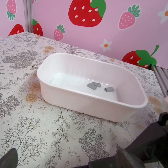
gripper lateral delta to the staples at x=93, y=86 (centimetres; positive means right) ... 8.2
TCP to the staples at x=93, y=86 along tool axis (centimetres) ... 24.5
